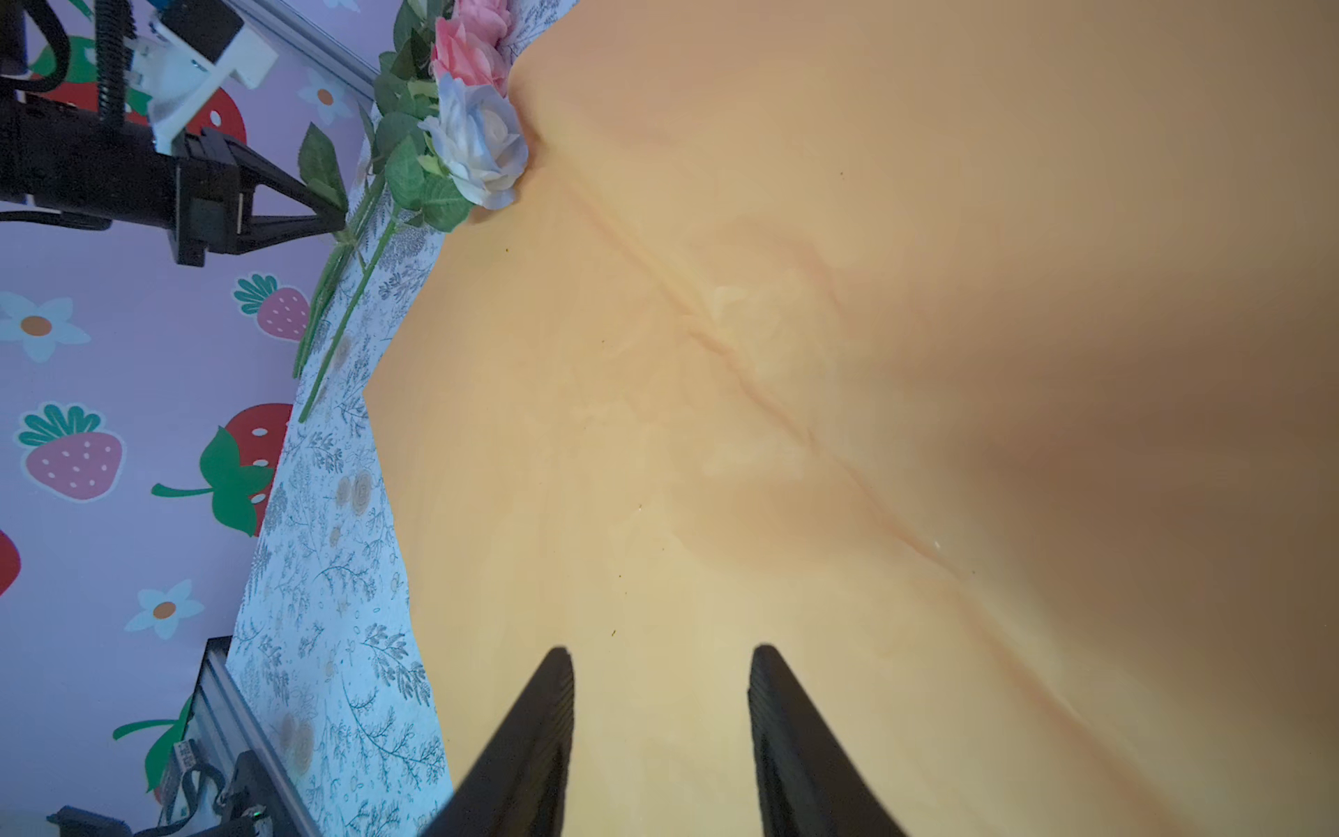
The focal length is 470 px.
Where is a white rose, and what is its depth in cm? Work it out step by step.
Position in the image: (476, 134)
Edges: (442, 161), (516, 115)
Span in the image = √((516 − 442)² + (161 − 115)²) = 87 px
Physical span ≈ 6.4 cm
Depth = focal length × physical span ÷ span in the image = 470 × 6.4 ÷ 87 = 34.6 cm
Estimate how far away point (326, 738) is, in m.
0.383
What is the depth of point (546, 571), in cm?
27.1
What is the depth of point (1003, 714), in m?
0.143
